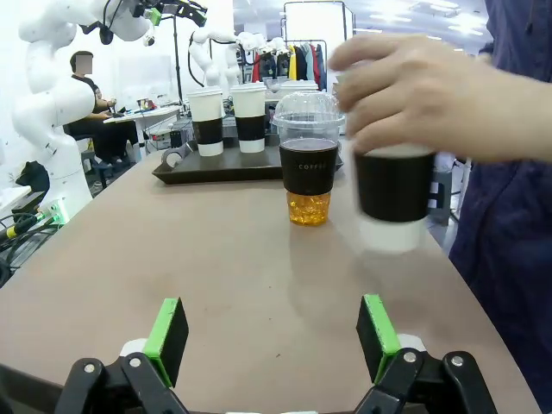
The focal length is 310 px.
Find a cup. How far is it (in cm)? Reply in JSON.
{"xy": [205, 101], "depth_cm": 68.7}
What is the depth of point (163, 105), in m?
2.40
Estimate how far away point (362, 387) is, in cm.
20.3
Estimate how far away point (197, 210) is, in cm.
49.6
